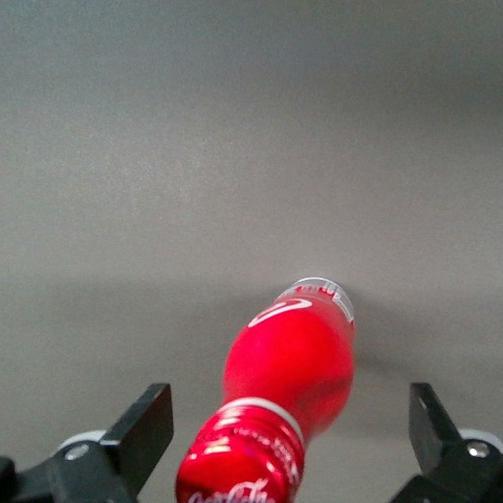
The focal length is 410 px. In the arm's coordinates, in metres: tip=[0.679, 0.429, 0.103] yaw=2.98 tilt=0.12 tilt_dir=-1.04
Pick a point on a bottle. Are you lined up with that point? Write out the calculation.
Bottle: pixel (287, 402)
Where the gripper would land: (286, 390)
Error right in the image ≈ 0.007 m
Error up in the image ≈ 0.012 m, ignoring height (the point only appears below the landing spot because of the viewpoint)
Image right, in the arm's axes = (cos(yaw), sin(yaw)) = (cos(2.98), sin(2.98)) = (-0.987, 0.161)
Image up, in the arm's axes = (-sin(yaw), cos(yaw)) = (-0.161, -0.987)
Move = error right * image right + error up * image up = 0.007 * (-0.987, 0.161) + 0.012 * (-0.161, -0.987) = (-0.009, -0.011) m
New position = tip + move = (0.679, 0.429) + (-0.009, -0.011) = (0.670, 0.418) m
Length of the move = sqrt((-0.009)^2 + (-0.011)^2) = 0.014 m
Lined up (within 0.02 m)? 0.014 < 0.02, so yes
